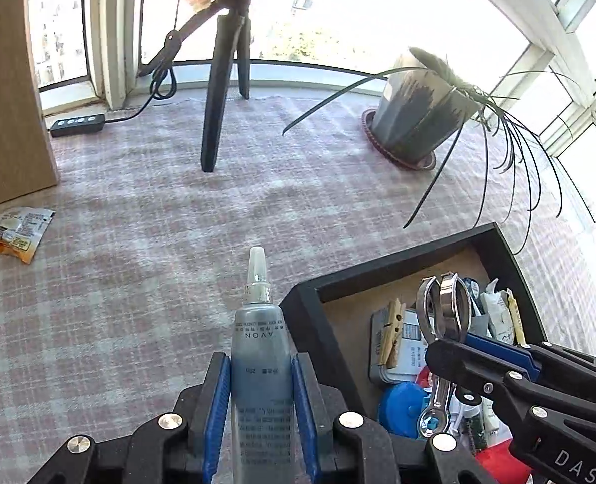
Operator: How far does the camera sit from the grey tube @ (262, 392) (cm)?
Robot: 10.3 cm
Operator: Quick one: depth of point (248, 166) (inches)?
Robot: 13.4 in
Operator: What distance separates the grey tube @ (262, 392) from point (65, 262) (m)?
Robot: 0.229 m
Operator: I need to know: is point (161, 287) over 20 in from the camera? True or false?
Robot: false
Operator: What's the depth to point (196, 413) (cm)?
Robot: 7.5 cm
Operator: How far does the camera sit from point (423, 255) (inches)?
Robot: 12.0 in
